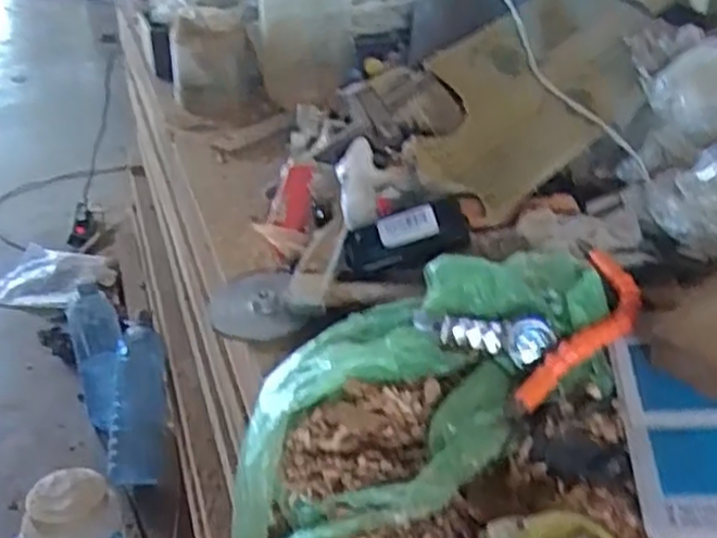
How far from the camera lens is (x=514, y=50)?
30.74 inches

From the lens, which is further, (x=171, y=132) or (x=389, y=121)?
(x=171, y=132)

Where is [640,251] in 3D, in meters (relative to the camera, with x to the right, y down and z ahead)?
(0.240, -0.015, 0.655)

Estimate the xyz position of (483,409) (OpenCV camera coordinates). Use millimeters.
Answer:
(83, 93, 512)

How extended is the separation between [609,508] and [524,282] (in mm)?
184

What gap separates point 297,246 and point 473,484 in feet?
1.073

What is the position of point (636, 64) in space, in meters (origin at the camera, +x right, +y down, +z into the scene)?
(0.298, -0.219, 0.828)

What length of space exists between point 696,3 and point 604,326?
100.2cm

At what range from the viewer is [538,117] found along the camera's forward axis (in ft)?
2.461

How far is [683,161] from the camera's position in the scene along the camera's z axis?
0.754m

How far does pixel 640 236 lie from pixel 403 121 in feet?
1.055

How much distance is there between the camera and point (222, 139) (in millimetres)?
1057

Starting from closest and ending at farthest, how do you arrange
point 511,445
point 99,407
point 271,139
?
1. point 511,445
2. point 271,139
3. point 99,407

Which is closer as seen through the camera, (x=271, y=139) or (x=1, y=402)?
(x=271, y=139)

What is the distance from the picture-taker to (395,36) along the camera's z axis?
1077mm

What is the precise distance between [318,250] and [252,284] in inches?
2.64

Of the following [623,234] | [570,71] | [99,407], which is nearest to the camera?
[623,234]

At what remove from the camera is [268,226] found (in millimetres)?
758

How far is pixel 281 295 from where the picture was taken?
2.193 ft

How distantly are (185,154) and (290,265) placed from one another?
0.404 m

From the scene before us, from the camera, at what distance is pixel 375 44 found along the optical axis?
3.622 ft

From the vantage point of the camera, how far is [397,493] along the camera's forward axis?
45.2 centimetres

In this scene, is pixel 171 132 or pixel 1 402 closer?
pixel 171 132
